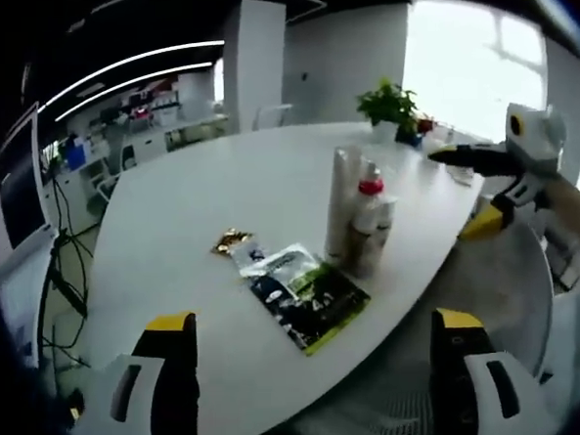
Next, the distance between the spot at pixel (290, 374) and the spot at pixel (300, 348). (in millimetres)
Roughly 35 mm.
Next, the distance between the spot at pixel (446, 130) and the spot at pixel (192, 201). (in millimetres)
Roughly 1955 mm.
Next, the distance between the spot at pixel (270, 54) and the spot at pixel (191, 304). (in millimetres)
Roughly 2996 mm.
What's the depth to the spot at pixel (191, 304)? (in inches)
Looks like 9.9 in.
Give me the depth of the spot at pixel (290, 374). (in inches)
7.0 in or so.
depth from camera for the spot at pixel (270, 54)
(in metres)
It's roughly 2.141 m from the lens.
